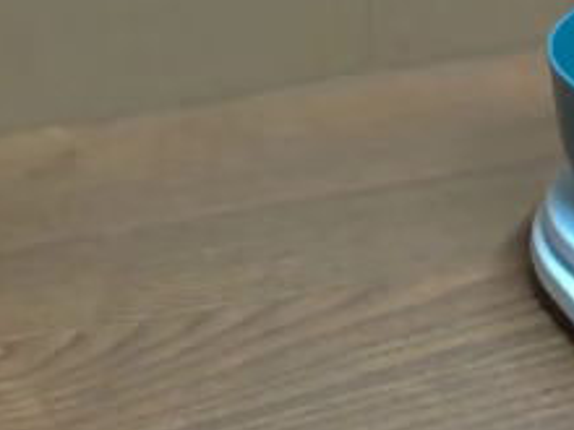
the spot at (199,410) distance to camera ... 34.0 cm.
further back: the spot at (554,196) or the spot at (90,84) ... The spot at (90,84).
camera depth of the spot at (170,6) ... 57.7 cm.
est. distance the spot at (290,381) to the spot at (66,84) ... 32.7 cm.
closer to camera (the spot at (290,381) vs the spot at (489,87)) ... The spot at (290,381).
range to the spot at (66,84) ... 58.7 cm.
